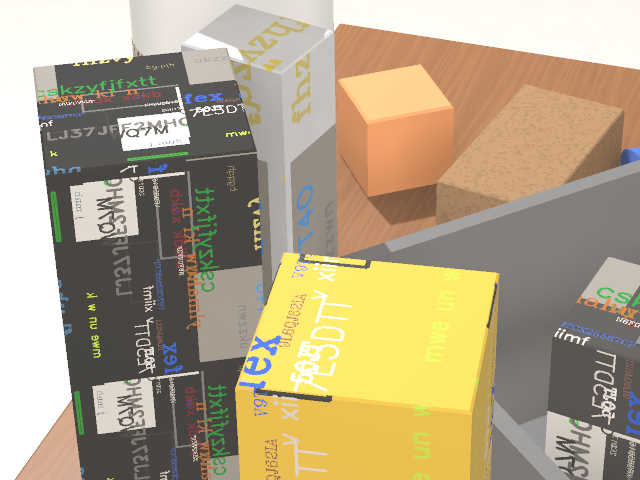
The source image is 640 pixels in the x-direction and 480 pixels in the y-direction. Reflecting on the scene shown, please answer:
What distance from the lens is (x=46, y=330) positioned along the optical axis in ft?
6.429

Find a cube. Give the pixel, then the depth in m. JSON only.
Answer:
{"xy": [395, 129], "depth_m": 0.978}

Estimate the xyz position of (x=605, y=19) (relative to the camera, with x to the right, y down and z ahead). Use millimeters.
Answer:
(371, -287, 2480)

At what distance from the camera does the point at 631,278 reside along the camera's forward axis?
80.9 cm

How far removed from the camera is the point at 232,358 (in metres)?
0.716

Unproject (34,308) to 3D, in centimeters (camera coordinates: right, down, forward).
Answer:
(-29.8, 7.1, 199.1)

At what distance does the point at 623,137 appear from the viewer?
1.042m

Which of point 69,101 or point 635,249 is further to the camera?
point 635,249

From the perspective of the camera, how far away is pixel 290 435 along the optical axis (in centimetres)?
56.3

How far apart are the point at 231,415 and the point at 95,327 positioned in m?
0.069

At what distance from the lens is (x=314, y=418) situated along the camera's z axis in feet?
1.828

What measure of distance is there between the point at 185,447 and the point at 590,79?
1.467 feet

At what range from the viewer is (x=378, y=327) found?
22.75 inches

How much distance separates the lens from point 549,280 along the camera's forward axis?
34.86 inches

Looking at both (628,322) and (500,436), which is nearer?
(500,436)

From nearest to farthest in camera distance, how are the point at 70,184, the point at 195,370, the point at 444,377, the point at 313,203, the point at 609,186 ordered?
the point at 444,377
the point at 70,184
the point at 195,370
the point at 313,203
the point at 609,186

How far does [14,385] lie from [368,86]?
97.3 centimetres

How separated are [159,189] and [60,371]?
1262 mm
